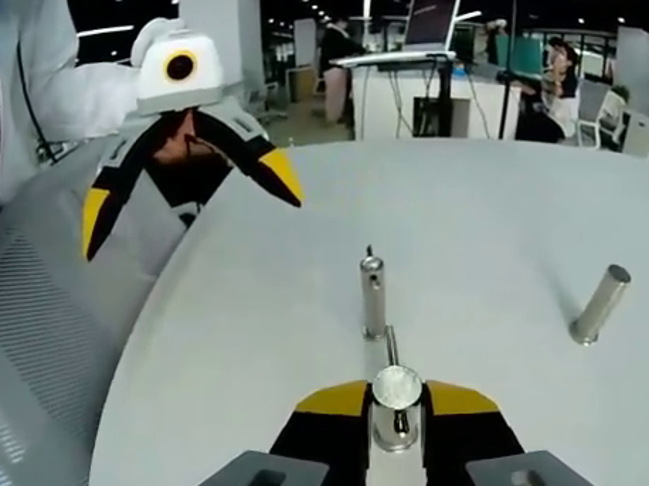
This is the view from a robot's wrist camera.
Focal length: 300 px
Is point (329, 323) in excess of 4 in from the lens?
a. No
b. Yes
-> b
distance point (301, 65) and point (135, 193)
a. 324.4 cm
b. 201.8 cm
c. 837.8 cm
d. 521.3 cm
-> d
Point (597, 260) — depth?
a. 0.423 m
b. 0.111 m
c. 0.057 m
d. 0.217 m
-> d
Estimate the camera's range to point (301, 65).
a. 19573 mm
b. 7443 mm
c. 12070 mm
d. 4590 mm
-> d
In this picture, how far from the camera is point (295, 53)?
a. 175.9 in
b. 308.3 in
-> a
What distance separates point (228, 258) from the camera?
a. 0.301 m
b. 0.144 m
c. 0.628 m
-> a
